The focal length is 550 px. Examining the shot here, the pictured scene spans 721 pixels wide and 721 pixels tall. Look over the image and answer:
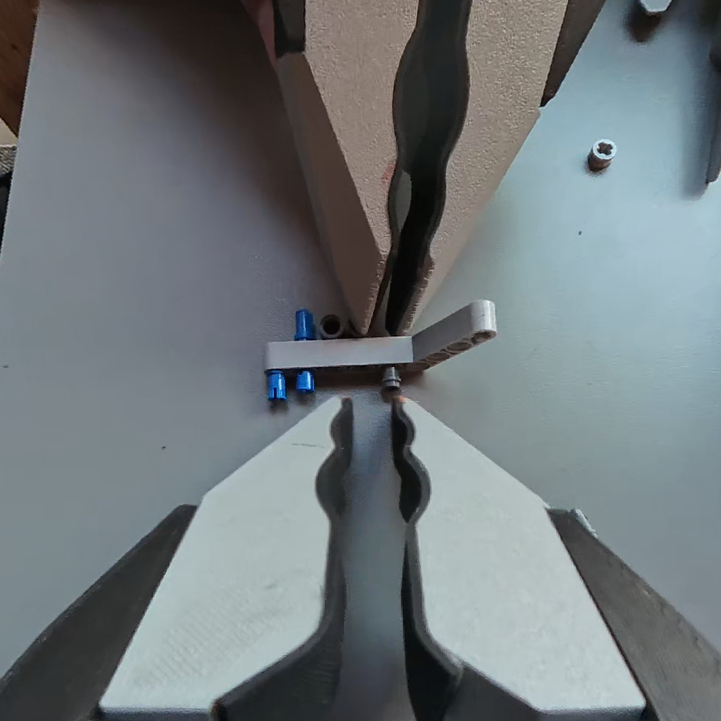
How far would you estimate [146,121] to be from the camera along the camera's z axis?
0.649 ft

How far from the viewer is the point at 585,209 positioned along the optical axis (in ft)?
0.58

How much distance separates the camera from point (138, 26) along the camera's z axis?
0.698ft

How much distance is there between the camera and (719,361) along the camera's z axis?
0.508ft

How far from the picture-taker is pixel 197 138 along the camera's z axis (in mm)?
194

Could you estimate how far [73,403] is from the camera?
16.1 centimetres

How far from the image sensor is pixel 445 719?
2.59 inches

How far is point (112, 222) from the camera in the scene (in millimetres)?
184
